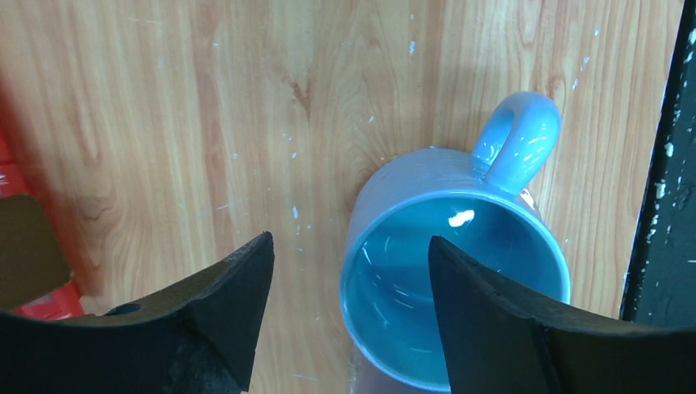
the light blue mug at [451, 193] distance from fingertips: 4.6 centimetres
